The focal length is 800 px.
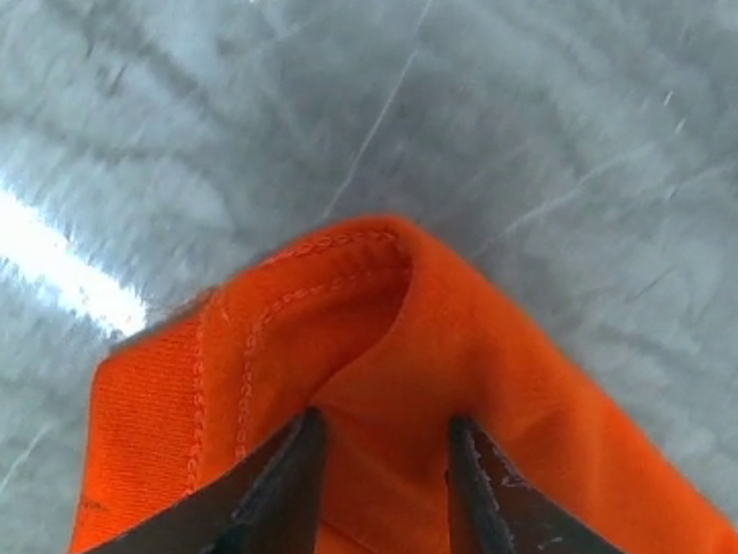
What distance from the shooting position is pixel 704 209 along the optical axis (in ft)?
0.49

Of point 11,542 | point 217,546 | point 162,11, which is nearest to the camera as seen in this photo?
point 217,546

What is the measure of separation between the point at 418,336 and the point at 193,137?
0.05 meters

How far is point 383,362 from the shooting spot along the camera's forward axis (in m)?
0.14

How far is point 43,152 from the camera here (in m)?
0.14

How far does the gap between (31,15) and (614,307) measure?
4.45 inches

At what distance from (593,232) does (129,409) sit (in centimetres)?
9.1

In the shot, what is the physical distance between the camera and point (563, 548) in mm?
82

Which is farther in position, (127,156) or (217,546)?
(127,156)

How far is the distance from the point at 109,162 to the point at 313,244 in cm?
3.7

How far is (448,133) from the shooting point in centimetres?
14.2

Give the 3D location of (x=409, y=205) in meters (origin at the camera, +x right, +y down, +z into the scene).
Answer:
(0.007, -0.013, 0.144)

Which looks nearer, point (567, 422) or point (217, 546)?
point (217, 546)

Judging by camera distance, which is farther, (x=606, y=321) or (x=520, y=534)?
(x=606, y=321)

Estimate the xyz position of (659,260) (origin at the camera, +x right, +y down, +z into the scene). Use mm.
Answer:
(56, -3, 151)

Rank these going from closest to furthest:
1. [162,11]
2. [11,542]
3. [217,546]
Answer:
[217,546]
[162,11]
[11,542]

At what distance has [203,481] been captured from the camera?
149mm

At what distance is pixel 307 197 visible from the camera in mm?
143

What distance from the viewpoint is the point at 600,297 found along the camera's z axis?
15.2 centimetres

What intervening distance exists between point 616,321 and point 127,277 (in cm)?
9.1

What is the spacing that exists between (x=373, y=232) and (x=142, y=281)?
1.66 inches

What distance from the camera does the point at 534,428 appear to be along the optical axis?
0.15 m

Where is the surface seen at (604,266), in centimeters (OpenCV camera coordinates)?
(4.5, -0.2, 15.0)
